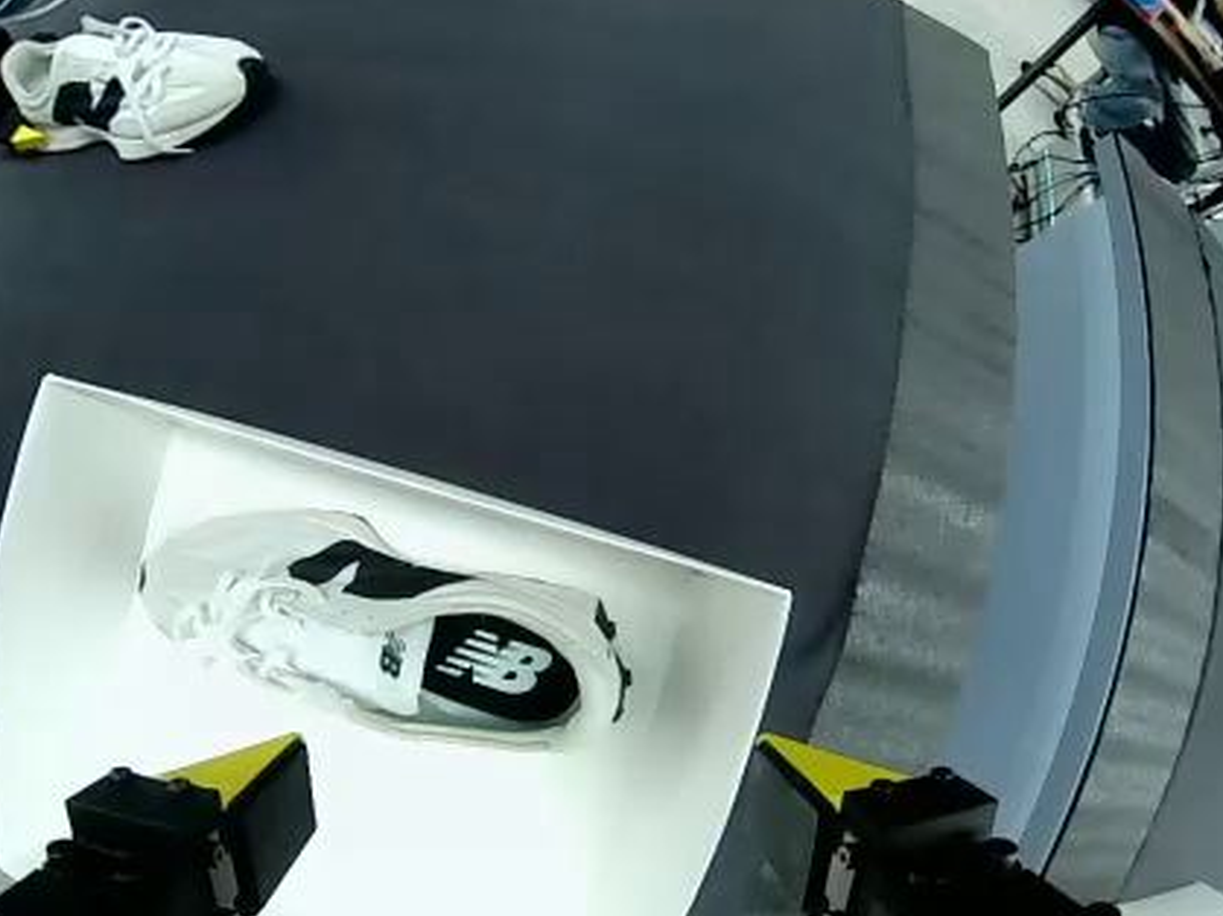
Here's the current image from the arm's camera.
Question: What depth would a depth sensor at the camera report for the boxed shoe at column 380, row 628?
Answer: ~11.2 inches.

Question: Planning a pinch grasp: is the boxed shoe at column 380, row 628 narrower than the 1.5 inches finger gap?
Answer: No.

